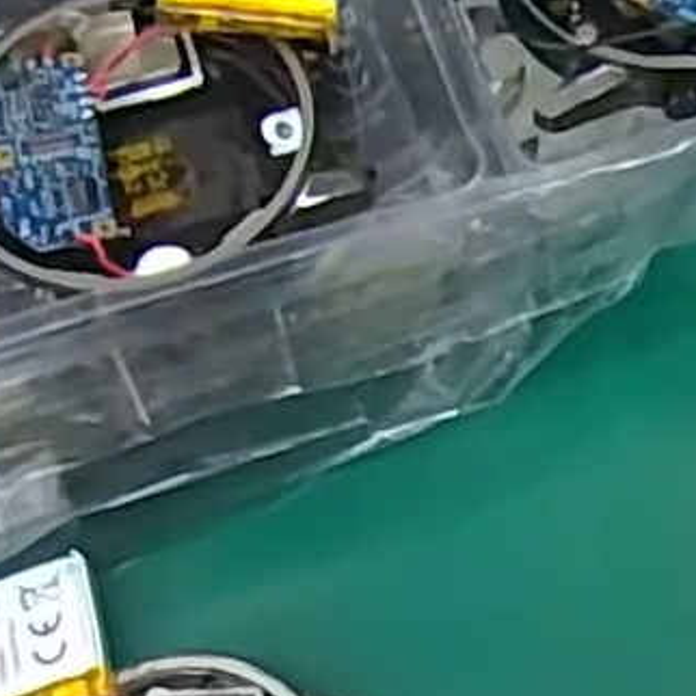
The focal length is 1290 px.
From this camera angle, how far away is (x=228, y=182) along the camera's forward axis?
163mm

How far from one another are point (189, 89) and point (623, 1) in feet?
0.184

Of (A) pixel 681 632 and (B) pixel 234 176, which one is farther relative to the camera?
(A) pixel 681 632

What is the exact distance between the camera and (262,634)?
198mm

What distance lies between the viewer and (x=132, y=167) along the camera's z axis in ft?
0.538

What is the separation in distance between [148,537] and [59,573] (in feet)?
0.048

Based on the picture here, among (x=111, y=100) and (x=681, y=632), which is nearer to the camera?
(x=111, y=100)

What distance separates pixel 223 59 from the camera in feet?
0.556

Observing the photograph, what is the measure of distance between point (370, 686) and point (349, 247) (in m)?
0.075

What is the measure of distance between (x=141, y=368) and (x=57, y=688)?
2.05 inches

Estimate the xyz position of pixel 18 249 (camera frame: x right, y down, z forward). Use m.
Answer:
(-0.037, -0.011, 0.148)

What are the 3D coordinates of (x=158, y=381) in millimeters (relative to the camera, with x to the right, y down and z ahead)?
(-24, 4, 165)

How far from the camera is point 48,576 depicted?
19.2 centimetres

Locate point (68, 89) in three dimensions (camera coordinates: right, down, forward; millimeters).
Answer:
(-33, -31, 158)

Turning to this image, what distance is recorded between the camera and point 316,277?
0.518 feet

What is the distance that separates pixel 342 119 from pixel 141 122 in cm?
2.7

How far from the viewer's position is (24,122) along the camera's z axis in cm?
15.5

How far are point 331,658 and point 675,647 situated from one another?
0.054 metres

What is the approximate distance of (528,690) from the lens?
0.198 metres

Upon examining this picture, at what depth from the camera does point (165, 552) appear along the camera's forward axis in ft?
0.655
